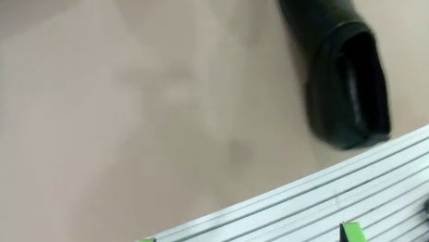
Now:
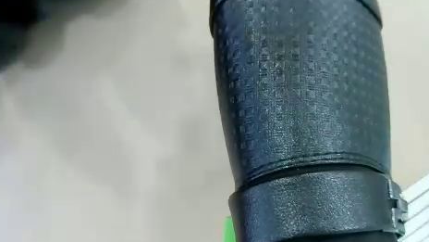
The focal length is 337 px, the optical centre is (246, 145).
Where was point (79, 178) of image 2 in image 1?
[135, 51]
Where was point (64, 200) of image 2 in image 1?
[110, 71]
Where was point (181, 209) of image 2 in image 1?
[228, 100]
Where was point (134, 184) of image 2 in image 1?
[189, 67]
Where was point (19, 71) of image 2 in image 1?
out of view
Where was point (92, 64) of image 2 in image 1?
out of view
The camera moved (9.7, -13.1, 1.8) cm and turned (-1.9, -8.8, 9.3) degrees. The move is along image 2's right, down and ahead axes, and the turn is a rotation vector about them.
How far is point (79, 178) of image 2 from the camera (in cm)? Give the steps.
Match in image 1: (135, 51)
Lens distortion: too large to triangulate
Depth by eye ≈ 33.0 cm
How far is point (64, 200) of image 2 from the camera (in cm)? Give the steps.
Match in image 1: (110, 71)
Lens distortion: too large to triangulate
Depth by eye ≈ 33.2 cm
